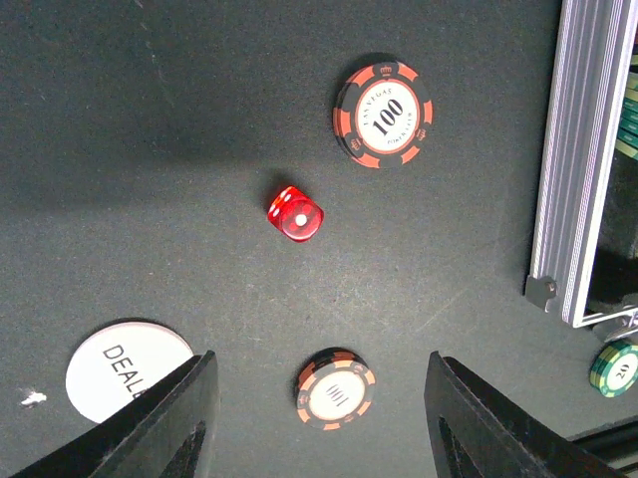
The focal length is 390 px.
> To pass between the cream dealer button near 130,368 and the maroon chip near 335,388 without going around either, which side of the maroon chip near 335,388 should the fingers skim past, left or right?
Left.
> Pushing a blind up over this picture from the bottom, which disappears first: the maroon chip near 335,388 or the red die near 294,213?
The maroon chip.
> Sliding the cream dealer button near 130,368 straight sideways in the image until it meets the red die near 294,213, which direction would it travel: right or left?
Right.
